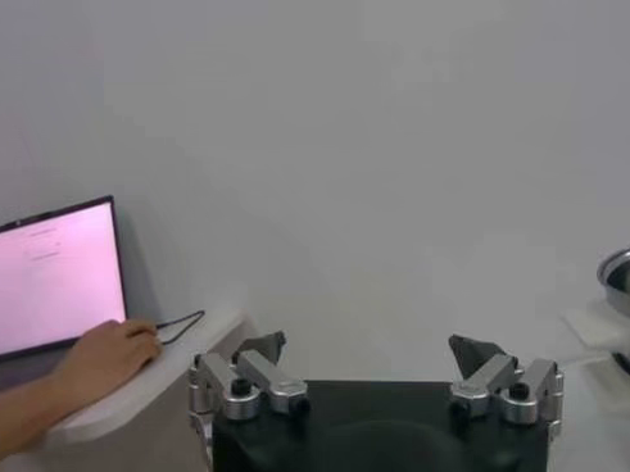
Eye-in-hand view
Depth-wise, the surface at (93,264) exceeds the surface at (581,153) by 150 millimetres.
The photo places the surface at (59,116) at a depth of 785 millimetres.
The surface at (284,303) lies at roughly 734 millimetres from the camera.
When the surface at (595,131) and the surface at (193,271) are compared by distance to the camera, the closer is the surface at (595,131).
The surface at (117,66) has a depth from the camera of 746 millimetres.
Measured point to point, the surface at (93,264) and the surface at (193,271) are 163 millimetres apart.
